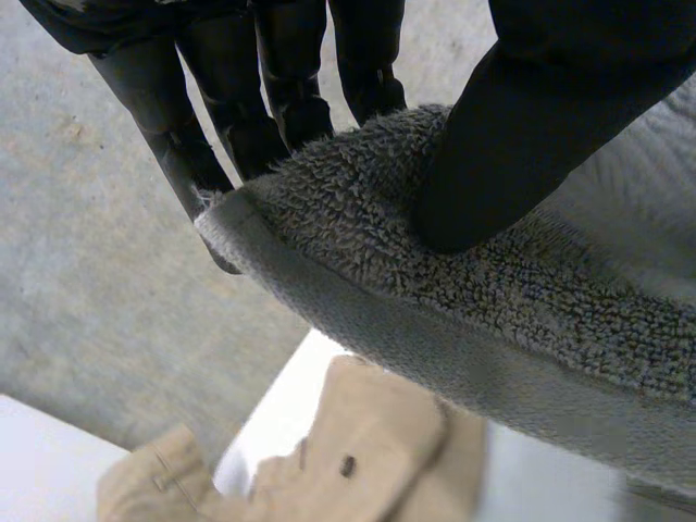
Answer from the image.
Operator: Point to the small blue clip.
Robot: not in view
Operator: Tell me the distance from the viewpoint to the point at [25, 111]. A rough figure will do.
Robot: about 505 mm
